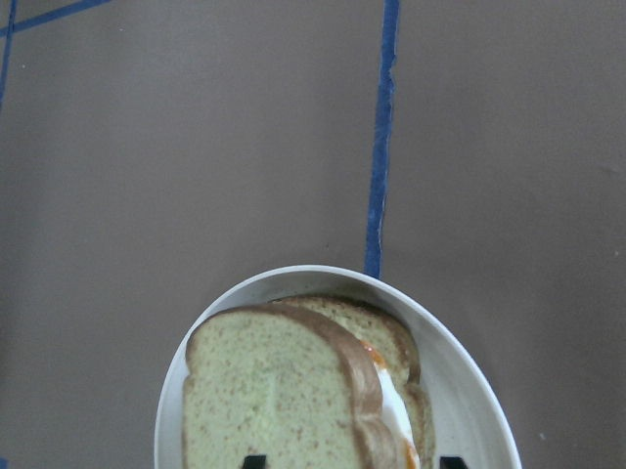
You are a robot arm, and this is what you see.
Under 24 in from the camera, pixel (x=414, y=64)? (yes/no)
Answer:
Yes.
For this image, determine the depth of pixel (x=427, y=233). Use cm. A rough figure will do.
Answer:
Roughly 24 cm.
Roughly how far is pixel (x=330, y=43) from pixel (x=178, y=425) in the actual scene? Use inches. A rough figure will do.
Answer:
It's about 10 in.
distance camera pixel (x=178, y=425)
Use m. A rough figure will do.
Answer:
The camera is 0.26 m from pixel (x=178, y=425).
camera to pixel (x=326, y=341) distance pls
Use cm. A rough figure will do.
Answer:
Looks like 19 cm.
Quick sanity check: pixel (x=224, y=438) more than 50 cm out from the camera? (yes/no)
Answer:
No.
